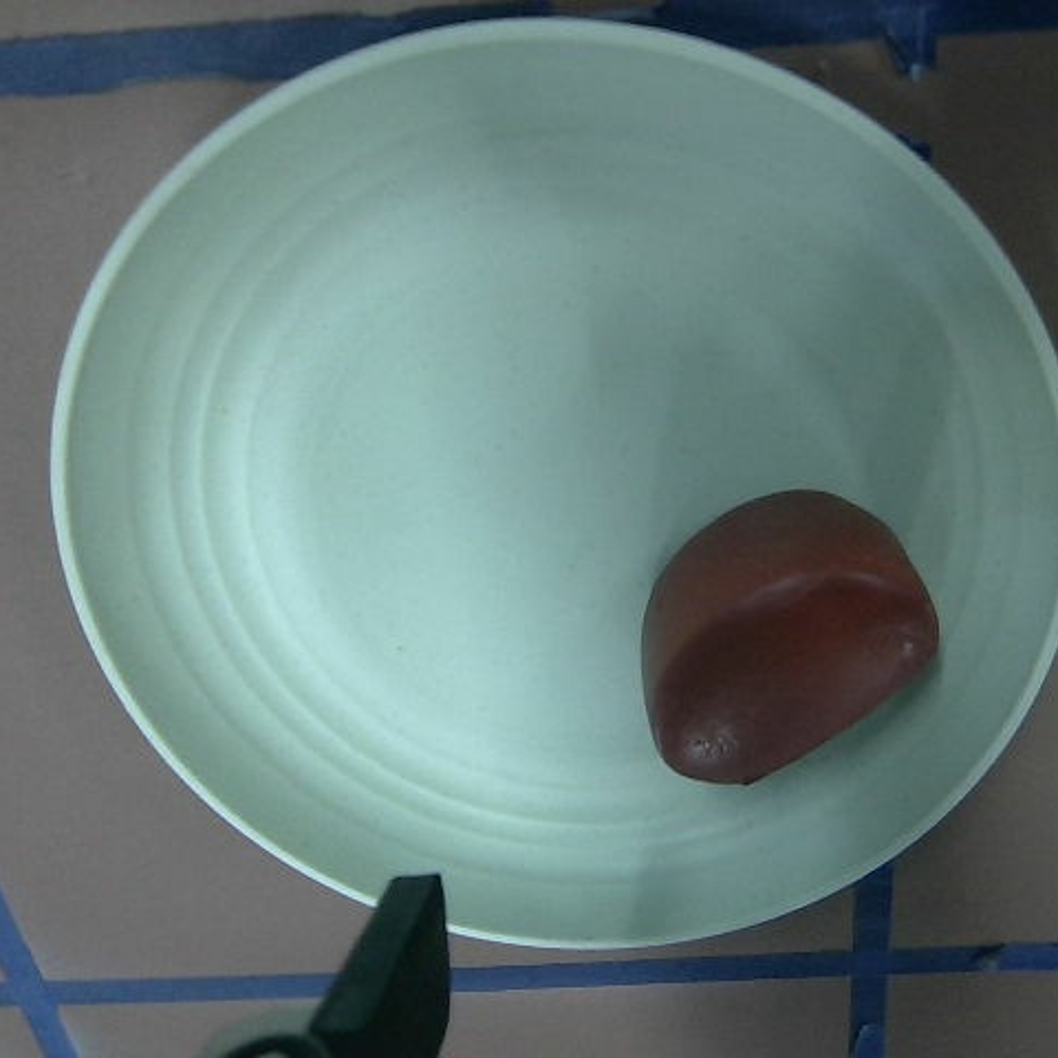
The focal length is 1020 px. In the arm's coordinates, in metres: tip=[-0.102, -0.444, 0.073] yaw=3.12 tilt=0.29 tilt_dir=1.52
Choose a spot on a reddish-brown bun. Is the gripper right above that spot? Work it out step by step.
Reddish-brown bun: at (790, 638)
Going straight down, the gripper lands at: (736, 734)
Error right in the picture ≈ 0.010 m
Error up in the picture ≈ 0.021 m
Picture right, in the arm's axes = (cos(yaw), sin(yaw)) = (cos(3.12), sin(3.12)) = (-1.000, 0.022)
Picture up, in the arm's axes = (-sin(yaw), cos(yaw)) = (-0.022, -1.000)
Move = error right × picture right + error up × picture up = 0.010 × (-1.000, 0.022) + 0.021 × (-0.022, -1.000) = (-0.010, -0.021) m
New position = tip + move = (-0.102, -0.444) + (-0.010, -0.021) = (-0.112, -0.465) m
Distance to move = √((-0.010)² + (-0.021)²) = 0.023 m
Lined up (within 0.02 m)? 0.023 ≥ 0.02, so no
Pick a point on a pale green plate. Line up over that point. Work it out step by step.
Pale green plate: at (294, 444)
Going straight down, the gripper lands at: (736, 734)
Error right in the picture ≈ -0.091 m
Error up in the picture ≈ 0.051 m
Picture right, in the arm's axes = (cos(yaw), sin(yaw)) = (cos(3.12), sin(3.12)) = (-1.000, 0.022)
Picture up, in the arm's axes = (-sin(yaw), cos(yaw)) = (-0.022, -1.000)
Move = error right × picture right + error up × picture up = -0.091 × (-1.000, 0.022) + 0.051 × (-0.022, -1.000) = (0.090, -0.053) m
New position = tip + move = (-0.102, -0.444) + (0.090, -0.053) = (-0.012, -0.497) m
Distance to move = √(0.090² + (-0.053)²) = 0.104 m
Lined up already (within 0.02 m)? 0.104 ≥ 0.02, so no
